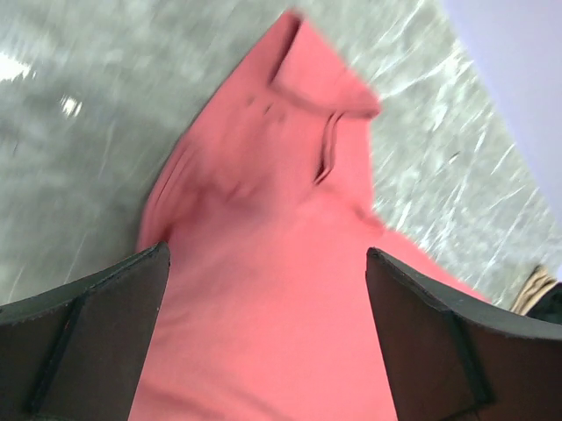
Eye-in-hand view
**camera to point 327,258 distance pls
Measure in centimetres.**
approximately 32.3 centimetres

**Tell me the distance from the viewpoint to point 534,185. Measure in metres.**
approximately 0.561 metres

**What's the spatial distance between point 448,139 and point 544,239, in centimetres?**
approximately 45.5 centimetres

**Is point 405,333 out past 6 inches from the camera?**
no

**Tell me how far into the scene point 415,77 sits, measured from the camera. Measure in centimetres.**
approximately 32.7 centimetres

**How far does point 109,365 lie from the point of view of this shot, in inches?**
approximately 3.9 inches

